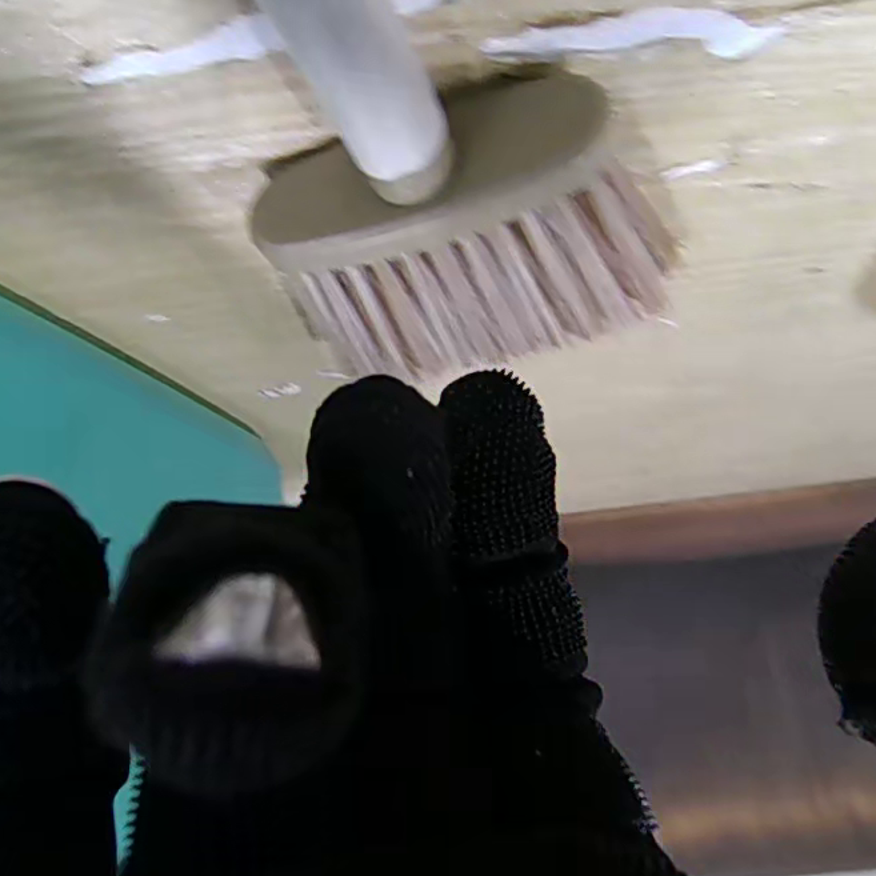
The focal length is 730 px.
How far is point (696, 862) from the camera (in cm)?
40.9
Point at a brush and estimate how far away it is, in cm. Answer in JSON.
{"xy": [460, 227], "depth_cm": 14.2}
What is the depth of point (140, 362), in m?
0.230
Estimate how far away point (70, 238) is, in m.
0.173
